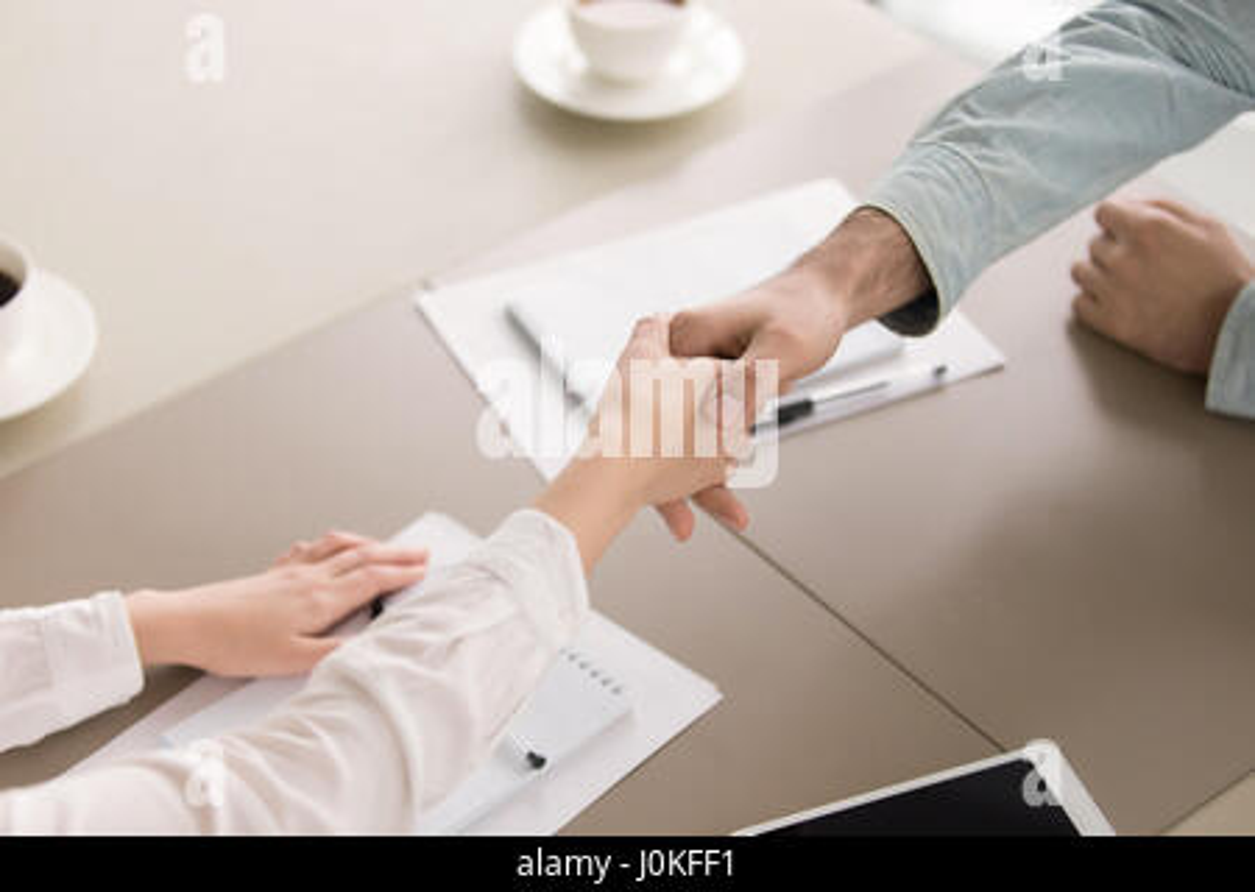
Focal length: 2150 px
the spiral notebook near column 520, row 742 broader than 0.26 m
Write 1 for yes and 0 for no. 0
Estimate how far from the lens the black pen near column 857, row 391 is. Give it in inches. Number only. 46.0
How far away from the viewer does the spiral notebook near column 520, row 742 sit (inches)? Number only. 39.7
